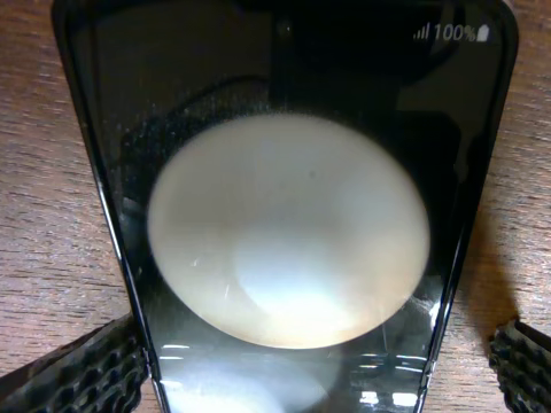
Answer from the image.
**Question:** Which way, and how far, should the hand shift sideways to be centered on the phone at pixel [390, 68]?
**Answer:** 1.2 cm to the right.

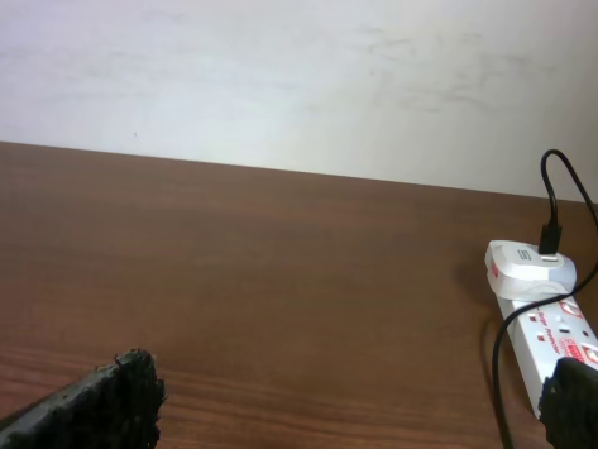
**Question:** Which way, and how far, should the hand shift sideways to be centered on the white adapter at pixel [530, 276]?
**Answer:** 14.5 cm to the right.

